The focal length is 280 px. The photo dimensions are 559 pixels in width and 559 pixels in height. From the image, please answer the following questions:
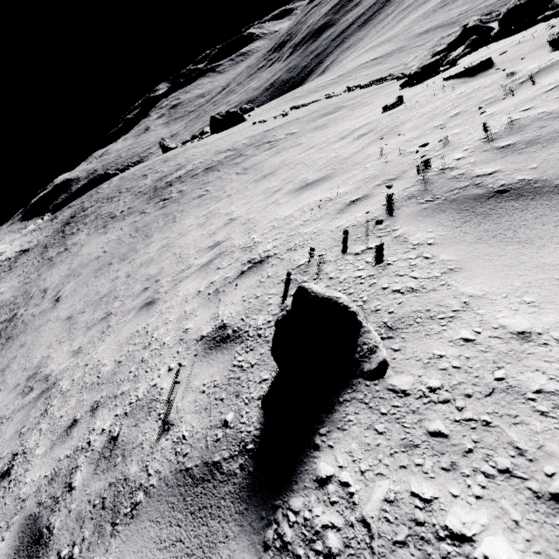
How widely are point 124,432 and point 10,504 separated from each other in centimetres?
168

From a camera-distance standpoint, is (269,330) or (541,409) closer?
(541,409)

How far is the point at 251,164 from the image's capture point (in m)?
13.7

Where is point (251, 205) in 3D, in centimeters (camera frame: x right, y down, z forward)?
(-72, -193, 730)

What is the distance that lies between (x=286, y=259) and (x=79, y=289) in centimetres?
1286

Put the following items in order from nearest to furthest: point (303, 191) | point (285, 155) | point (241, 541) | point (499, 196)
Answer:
point (241, 541), point (499, 196), point (303, 191), point (285, 155)

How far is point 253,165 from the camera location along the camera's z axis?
1323 centimetres

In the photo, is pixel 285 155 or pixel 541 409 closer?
pixel 541 409

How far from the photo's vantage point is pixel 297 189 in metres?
5.94

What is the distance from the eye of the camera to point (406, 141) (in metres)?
4.24

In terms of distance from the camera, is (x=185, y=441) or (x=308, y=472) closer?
(x=308, y=472)

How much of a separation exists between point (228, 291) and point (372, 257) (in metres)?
1.70

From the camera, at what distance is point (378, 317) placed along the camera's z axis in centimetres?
150

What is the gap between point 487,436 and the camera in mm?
886

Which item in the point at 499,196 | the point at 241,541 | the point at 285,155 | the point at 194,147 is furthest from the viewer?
the point at 194,147

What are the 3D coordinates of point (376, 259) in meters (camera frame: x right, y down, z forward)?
(0.68, -0.14, 1.95)

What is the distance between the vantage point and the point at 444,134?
3.40m

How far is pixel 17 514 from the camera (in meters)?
2.50

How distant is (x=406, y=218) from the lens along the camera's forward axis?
2215 millimetres

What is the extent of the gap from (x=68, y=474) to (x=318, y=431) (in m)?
2.54

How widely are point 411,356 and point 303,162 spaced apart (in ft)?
24.0

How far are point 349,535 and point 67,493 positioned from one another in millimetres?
2465

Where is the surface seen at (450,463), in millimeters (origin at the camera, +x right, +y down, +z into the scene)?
(548, 590, 896)
